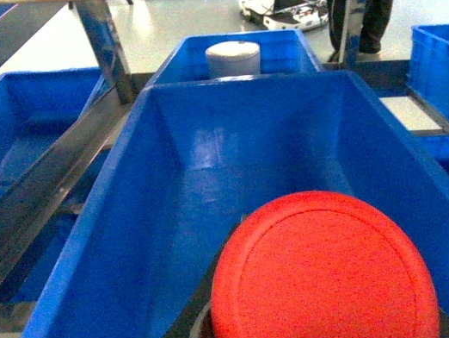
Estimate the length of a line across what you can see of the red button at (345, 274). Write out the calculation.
Real size ≈ 4.0 cm
Edges: (214, 274), (429, 274)
Apparent size = 429 - 214 = 215 px
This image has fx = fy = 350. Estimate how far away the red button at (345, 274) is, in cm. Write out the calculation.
Depth = focal length · real size / apparent size = 350 · 4.0 / 215 = 6.5 cm
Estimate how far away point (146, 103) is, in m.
0.535
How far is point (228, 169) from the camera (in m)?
0.664
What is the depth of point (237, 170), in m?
0.659
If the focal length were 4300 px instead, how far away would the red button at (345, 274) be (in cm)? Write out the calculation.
Depth = focal length · real size / apparent size = 4300 · 4.0 / 215 = 80.0 cm
